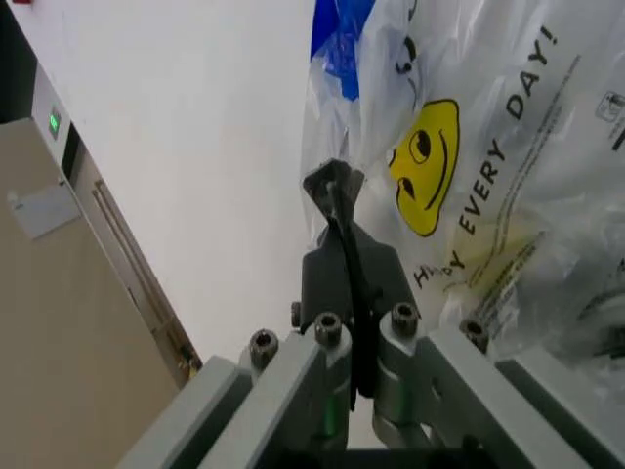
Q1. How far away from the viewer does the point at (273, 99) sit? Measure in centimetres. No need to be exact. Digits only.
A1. 53

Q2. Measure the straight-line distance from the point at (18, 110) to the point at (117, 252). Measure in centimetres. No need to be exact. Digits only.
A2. 144

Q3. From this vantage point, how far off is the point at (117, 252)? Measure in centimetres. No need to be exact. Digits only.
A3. 311

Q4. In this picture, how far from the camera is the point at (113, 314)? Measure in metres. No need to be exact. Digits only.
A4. 1.84

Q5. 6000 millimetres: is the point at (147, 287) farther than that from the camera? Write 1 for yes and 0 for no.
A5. 0

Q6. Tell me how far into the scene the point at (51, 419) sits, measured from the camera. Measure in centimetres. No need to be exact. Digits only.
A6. 150

